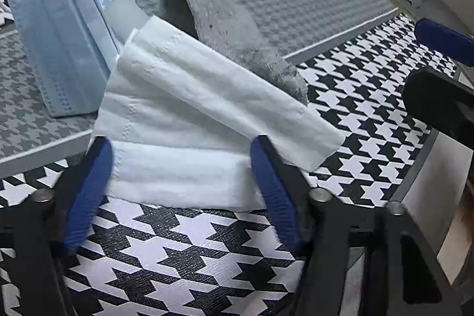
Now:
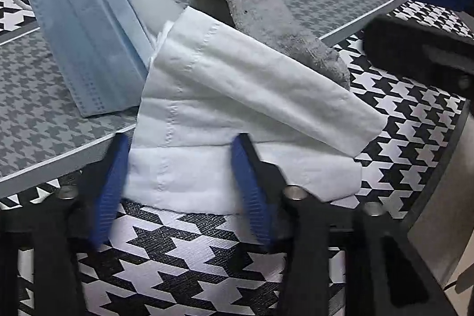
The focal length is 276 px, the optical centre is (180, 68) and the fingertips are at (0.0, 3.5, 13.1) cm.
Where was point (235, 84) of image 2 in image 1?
[192, 90]
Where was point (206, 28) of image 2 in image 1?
[168, 36]
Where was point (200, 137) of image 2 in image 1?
[156, 137]
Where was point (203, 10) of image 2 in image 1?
[168, 21]
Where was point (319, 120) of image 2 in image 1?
[275, 132]
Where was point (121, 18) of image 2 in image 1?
[91, 24]
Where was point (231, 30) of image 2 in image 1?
[192, 40]
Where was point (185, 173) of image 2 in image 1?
[141, 167]
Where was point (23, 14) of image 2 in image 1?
[3, 16]
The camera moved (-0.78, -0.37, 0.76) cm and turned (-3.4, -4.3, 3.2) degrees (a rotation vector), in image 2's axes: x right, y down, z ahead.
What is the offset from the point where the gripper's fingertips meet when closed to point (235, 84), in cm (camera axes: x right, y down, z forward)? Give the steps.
In image 1: (192, 90)
Lens distortion: small
Corrected for the turn = (192, 90) rotated by (3.4, 4.3, -3.2) degrees = (214, 72)
Shift in x = 214 − 235 = -21 px
Pixels from centre = 214 − 180 = 34 px
Depth = (focal length × move right − pixels from centre × move ahead) ÷ shift = (276 × (-0.78) − 34 × 0.76) ÷ (-21) = (-215.28 − 25.84) ÷ (-21) = -241.12 ÷ (-21) = 11.5 cm
Right of the camera = (x − centre x) × depth ÷ focal length = (235 − 180) × 11.5 ÷ 276 = 2.3 cm
Down from the camera = (y − centre y) × depth ÷ focal length = (84 − 68) × 11.5 ÷ 276 = 0.7 cm
Offset = (right, down, depth) − fingertips = (2.3, 0.7, 11.5) − (0.0, 3.5, 13.1) = (2.3, -2.8, -1.6) cm
Between the fingers? no
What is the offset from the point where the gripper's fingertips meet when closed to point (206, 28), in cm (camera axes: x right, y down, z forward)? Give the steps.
In image 1: (168, 36)
Lens distortion: small
Corrected for the turn = (168, 36) rotated by (3.4, 4.3, -3.2) degrees = (186, 19)
Shift in x = 186 − 206 = -20 px
Pixels from centre = 186 − 180 = 6 px
Depth = (focal length × move right − pixels from centre × move ahead) ÷ shift = (276 × (-0.78) − 6 × 0.76) ÷ (-20) = (-215.28 − 4.56) ÷ (-20) = -219.84 ÷ (-20) = 11.0 cm
Right of the camera = (x − centre x) × depth ÷ focal length = (206 − 180) × 11.0 ÷ 276 = 1.0 cm
Down from the camera = (y − centre y) × depth ÷ focal length = (28 − 68) × 11.0 ÷ 276 = -1.6 cm
Offset = (right, down, depth) − fingertips = (1.0, -1.6, 11.0) − (0.0, 3.5, 13.1) = (1.0, -5.1, -2.1) cm
Between the fingers? no
